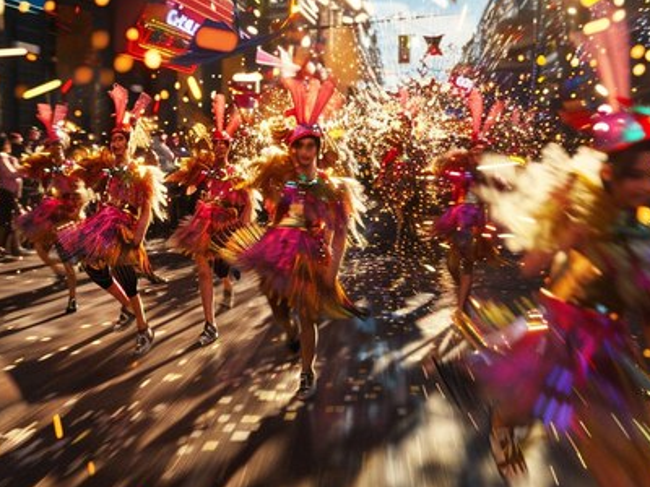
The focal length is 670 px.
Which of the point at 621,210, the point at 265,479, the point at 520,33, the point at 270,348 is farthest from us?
the point at 520,33

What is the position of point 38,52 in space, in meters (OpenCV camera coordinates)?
(-6.86, -4.56, 15.79)

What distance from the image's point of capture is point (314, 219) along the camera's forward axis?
17.5ft

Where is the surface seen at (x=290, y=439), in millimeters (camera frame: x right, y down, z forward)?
(-233, 1300, 4359)

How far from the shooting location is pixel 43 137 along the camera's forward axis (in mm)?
14719

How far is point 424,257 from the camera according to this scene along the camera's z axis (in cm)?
1346

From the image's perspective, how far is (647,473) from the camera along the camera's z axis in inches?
99.2

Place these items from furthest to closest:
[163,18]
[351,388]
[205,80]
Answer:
1. [205,80]
2. [163,18]
3. [351,388]

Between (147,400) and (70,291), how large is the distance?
3683 mm

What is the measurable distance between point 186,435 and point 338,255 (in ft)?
6.12

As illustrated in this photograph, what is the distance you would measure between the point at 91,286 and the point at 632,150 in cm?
868

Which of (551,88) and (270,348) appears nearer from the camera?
(270,348)

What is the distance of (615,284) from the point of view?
9.04ft

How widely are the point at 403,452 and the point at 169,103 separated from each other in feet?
69.0

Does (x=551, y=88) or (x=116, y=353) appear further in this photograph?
(x=551, y=88)

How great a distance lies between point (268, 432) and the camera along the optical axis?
4.47m

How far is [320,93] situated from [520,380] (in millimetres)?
3107

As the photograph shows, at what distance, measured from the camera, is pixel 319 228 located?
540 centimetres

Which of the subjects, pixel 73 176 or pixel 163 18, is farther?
pixel 163 18

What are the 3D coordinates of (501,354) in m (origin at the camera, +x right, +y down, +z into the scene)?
(0.85, 0.54, 3.24)

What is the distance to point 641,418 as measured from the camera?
104 inches

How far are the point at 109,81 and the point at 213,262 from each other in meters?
12.9

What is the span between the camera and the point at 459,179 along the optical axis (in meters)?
8.07
